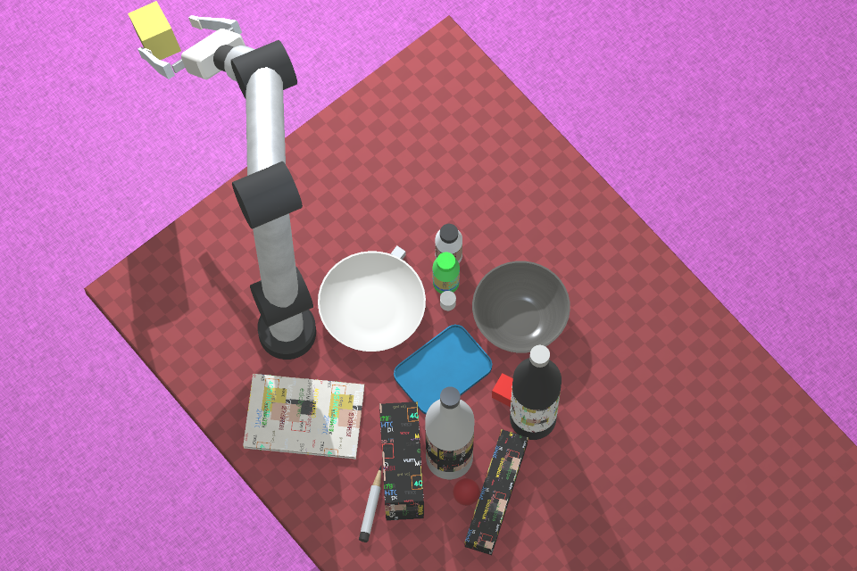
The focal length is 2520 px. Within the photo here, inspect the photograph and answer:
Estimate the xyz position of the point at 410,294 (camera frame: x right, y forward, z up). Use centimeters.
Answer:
(-3.0, 416.3, -1.5)

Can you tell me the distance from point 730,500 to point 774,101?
1.249 meters

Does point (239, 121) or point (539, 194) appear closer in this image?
point (539, 194)

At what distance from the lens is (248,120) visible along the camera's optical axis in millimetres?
3700

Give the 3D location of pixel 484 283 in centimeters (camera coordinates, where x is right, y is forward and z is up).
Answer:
(9.1, 413.1, 0.4)

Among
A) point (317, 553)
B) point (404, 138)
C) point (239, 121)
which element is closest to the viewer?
point (317, 553)

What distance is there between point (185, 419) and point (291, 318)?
0.844m

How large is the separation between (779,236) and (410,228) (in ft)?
3.333

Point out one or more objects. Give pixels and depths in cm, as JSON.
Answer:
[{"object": "block", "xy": [154, 30], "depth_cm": 401.3}, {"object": "bowl", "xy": [371, 301], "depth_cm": 416.9}]

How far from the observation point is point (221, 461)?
4775mm

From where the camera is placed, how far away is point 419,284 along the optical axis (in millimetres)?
4151

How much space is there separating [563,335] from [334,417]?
0.402 metres

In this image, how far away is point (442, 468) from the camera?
157.96 inches

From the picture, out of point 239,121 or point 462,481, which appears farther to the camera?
point 239,121

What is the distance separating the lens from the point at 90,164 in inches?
196.96

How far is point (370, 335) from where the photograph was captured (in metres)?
4.146

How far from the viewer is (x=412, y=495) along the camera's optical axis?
394.9cm

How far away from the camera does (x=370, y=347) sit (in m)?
4.118
